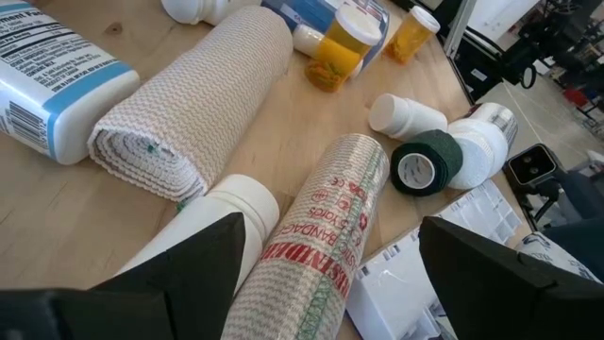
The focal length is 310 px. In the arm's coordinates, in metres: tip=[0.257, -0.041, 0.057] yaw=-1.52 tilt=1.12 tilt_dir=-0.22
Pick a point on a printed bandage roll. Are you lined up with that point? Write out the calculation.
Printed bandage roll: at (325, 235)
Where the gripper would land if lowered vertically: (292, 259)
Gap right in the image ≈ 0.015 m
Gap up in the image ≈ 0.013 m
Image right, in the arm's axes = (cos(yaw), sin(yaw)) = (cos(-1.52), sin(-1.52)) = (0.051, -0.999)
Image up, in the arm's axes = (-sin(yaw), cos(yaw)) = (0.999, 0.051)
Move = gap right × image right + gap up × image up = 0.015 × (0.051, -0.999) + 0.013 × (0.999, 0.051) = (0.014, -0.014) m
Target = tip + move = (0.257, -0.041) + (0.014, -0.014) = (0.271, -0.055) m
Length of the move = √(0.014² + (-0.014)²) = 0.01980 m
Lined up (within 0.02 m)? 0.01980 < 0.02, so yes
